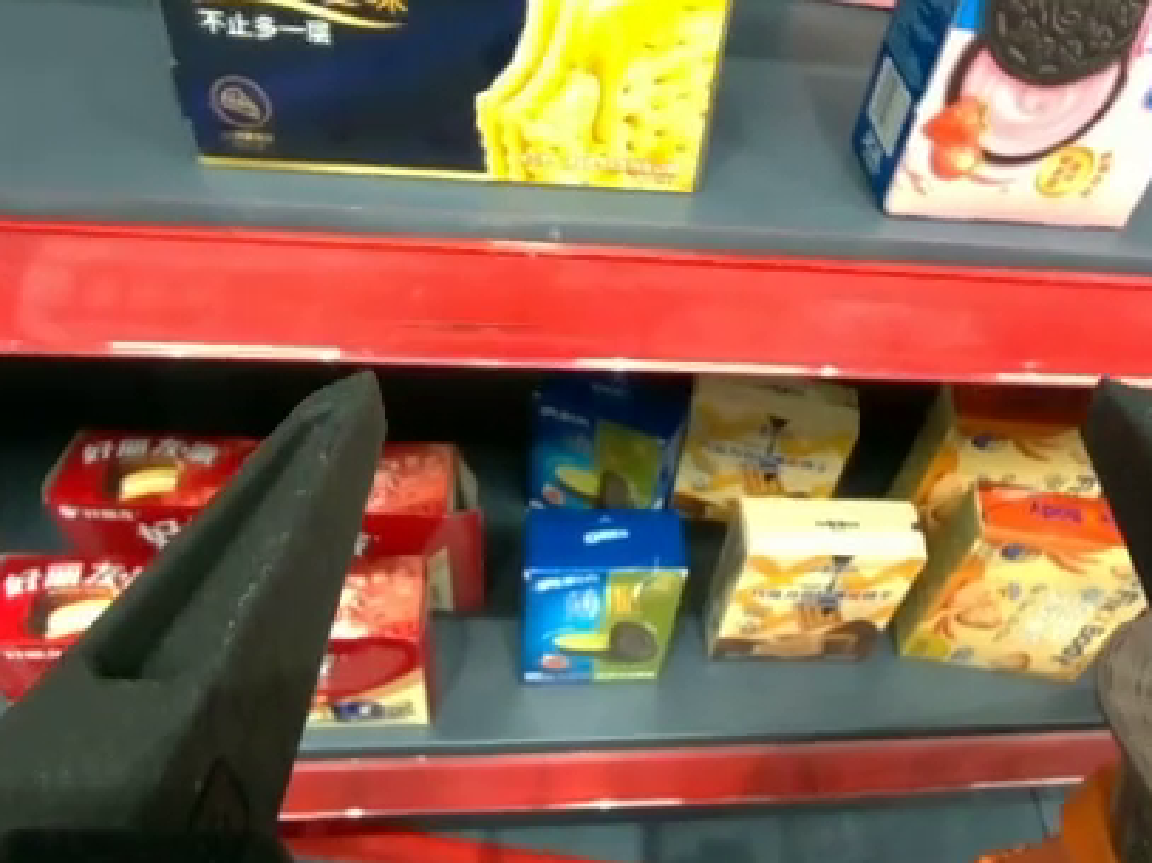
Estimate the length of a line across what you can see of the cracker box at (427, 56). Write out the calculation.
Physical size ≈ 14.6 cm
Edge pixels: (174, 56), (720, 56)
Size in the image = 720 - 174 = 546 px
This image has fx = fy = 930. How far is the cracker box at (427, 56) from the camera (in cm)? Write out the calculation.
Distance = focal length × physical size / size in the image = 930 × 14.6 / 546 = 24.9 cm
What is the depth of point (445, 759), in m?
0.554
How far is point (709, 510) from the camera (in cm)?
65.9
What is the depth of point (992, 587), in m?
0.590
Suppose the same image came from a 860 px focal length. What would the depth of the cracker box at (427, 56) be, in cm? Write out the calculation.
Distance = focal length × physical size / size in the image = 860 × 14.6 / 546 = 23.0 cm
